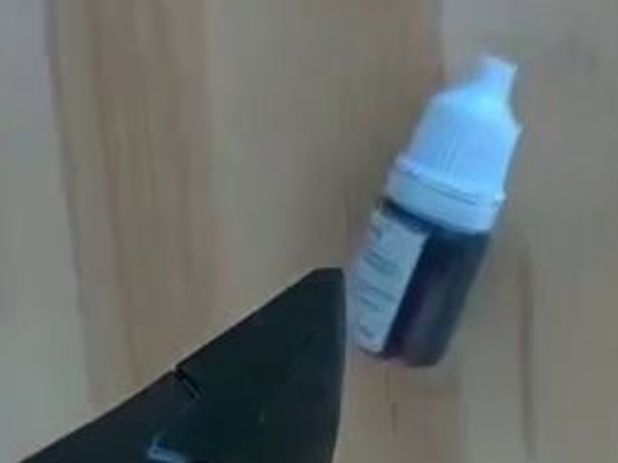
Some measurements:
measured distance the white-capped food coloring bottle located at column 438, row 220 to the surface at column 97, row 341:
3.0 in
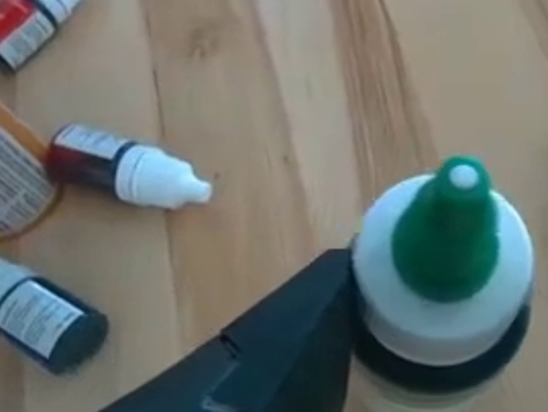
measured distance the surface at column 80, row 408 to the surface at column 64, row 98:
4.0 in
